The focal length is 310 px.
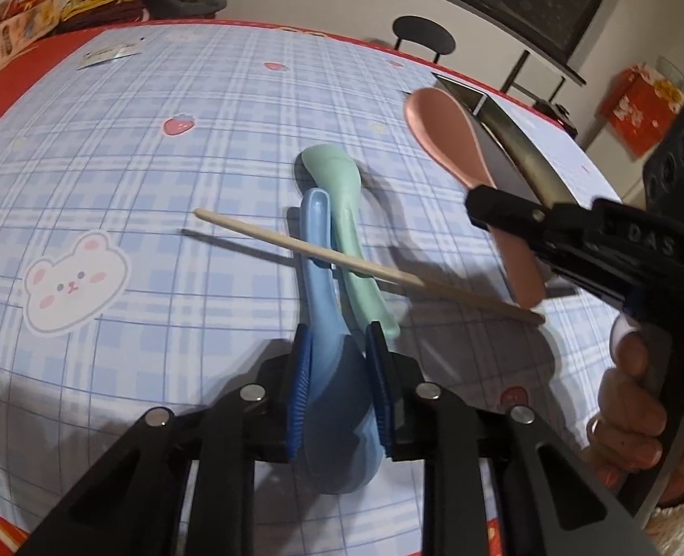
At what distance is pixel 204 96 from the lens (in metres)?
0.218

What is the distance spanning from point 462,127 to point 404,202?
2.65 inches

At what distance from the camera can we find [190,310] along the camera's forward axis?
12.8 cm

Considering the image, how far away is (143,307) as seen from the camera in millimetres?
121

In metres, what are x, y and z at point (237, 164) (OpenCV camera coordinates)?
(-0.067, -0.073, 0.184)

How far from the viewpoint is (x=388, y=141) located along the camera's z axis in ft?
0.823

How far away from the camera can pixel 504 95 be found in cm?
54.0

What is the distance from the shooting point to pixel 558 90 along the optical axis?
1.210 metres

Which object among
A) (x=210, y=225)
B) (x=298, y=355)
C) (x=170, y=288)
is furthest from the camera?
(x=210, y=225)

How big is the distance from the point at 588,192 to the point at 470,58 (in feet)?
3.676

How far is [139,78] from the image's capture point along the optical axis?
21.3cm

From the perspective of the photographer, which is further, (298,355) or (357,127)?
(357,127)

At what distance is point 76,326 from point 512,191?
0.306 metres

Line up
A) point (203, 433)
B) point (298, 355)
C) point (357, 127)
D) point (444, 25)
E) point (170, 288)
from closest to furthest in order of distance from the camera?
point (203, 433)
point (298, 355)
point (170, 288)
point (357, 127)
point (444, 25)

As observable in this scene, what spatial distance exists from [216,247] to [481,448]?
0.142 metres

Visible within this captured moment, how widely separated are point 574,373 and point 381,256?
17.1cm

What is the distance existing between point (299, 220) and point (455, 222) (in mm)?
115

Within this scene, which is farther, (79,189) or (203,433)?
(79,189)

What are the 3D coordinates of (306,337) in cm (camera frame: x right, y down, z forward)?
(-1.3, 2.2, 11.5)

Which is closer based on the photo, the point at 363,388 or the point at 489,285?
the point at 363,388

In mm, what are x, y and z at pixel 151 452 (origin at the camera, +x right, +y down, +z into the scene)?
(-42, 40, 52)

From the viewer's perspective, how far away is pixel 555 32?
3.294ft

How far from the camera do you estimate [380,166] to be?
226 mm
